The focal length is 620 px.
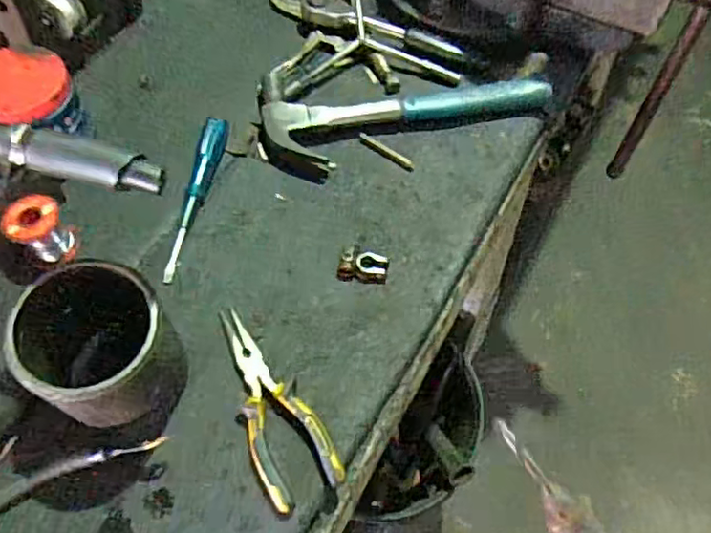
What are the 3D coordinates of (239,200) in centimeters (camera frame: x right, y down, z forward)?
(-12.4, -7.1, 66.2)

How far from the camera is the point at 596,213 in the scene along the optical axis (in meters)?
1.391

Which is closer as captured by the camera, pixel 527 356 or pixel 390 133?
pixel 390 133

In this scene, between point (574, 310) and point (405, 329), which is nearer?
point (405, 329)

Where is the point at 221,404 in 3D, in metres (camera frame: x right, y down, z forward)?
(-0.122, 0.126, 0.567)

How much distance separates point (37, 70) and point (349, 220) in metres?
0.337

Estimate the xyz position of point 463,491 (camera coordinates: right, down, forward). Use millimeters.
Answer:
(207, 433, 1188)

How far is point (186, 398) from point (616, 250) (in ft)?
3.618

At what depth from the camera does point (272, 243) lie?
25.54 inches

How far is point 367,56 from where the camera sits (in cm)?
73.0

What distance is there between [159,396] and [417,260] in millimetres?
280

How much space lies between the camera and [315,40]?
2.476 ft

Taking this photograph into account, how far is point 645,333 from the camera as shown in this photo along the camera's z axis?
1336 mm

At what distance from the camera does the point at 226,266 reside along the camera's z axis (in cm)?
63.0

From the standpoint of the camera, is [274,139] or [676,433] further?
[676,433]

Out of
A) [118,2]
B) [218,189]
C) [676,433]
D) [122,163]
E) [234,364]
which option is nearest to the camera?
[122,163]

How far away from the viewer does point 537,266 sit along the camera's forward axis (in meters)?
1.401

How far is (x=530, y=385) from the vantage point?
1.340 metres

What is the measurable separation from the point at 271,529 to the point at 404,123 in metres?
0.435

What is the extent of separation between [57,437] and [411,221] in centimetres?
39.0

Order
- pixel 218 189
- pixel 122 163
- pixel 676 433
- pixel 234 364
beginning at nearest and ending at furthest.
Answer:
pixel 122 163, pixel 234 364, pixel 218 189, pixel 676 433

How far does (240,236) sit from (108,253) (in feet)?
0.452

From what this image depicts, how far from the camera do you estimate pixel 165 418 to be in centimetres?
56.8
